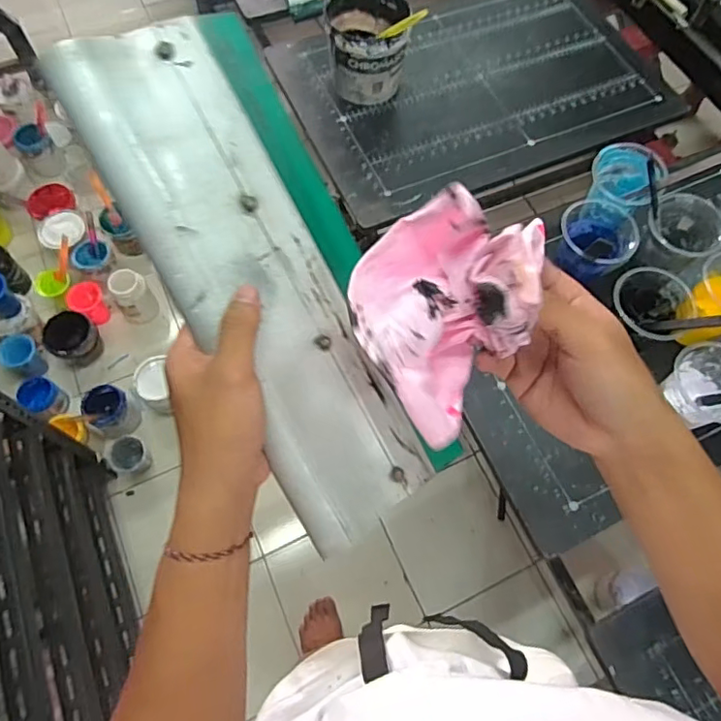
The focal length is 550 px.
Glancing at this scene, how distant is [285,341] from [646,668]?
49.6cm

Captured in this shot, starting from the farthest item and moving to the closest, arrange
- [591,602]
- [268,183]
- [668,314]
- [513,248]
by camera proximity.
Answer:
[591,602] > [668,314] > [268,183] > [513,248]

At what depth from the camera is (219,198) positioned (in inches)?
13.49

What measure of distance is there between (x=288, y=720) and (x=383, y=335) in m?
0.414

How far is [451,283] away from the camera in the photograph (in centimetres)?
30.5

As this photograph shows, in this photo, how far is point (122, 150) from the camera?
32.1 centimetres

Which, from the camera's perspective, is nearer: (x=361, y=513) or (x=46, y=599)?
(x=361, y=513)

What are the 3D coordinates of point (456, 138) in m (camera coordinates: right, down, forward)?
(0.147, -0.340, 0.815)

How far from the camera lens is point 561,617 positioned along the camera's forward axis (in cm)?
124.6

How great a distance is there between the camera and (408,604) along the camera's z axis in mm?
1289

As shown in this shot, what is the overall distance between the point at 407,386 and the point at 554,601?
46.83 inches

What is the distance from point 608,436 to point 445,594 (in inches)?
43.63

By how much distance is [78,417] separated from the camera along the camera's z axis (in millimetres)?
1301

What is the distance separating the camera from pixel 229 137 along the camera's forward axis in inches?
13.59

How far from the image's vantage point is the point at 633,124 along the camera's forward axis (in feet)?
2.739

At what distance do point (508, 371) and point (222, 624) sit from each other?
0.231 metres

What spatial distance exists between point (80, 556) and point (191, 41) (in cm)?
101.4

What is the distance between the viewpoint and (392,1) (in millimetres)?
768

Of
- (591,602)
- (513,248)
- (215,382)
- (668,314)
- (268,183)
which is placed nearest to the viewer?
(513,248)

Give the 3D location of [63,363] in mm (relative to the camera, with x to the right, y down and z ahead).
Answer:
(-761, 6, 1420)

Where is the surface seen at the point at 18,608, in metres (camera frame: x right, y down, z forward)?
(-0.466, 0.336, 0.772)

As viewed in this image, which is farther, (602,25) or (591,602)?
(591,602)

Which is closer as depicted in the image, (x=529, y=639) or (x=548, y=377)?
(x=548, y=377)
